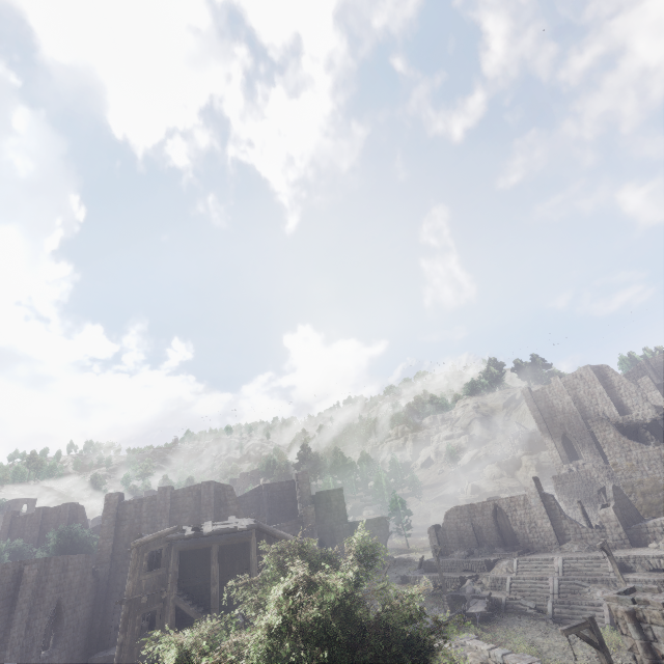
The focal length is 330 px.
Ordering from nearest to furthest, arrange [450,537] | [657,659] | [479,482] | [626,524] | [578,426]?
[657,659]
[626,524]
[450,537]
[578,426]
[479,482]

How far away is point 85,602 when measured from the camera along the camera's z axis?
27.9m

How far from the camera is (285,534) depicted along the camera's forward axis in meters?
23.5

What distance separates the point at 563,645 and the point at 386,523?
2884 cm

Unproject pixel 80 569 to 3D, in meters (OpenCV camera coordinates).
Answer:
(-20.98, 19.77, 27.69)

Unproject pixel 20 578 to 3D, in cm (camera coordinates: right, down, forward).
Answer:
(-2051, 1621, 2184)

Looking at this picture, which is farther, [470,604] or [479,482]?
[479,482]

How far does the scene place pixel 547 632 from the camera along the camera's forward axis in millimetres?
22250

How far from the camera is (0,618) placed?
2039 centimetres

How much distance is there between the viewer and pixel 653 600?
12.2 metres

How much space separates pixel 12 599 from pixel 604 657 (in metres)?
32.0

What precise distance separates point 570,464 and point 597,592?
2664cm

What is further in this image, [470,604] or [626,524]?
[626,524]

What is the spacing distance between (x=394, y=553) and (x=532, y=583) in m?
27.8

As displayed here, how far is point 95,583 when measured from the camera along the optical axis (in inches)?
1157

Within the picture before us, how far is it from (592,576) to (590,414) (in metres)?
28.5

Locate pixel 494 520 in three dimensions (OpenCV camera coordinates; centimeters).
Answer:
(1774, 2058, 3628)

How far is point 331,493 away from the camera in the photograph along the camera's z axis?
157ft

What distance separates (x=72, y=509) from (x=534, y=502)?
6406 cm

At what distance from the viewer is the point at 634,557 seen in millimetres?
24406

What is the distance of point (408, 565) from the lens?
44062 mm

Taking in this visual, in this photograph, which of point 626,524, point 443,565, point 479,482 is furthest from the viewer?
point 479,482

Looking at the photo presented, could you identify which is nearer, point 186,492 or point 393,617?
point 393,617
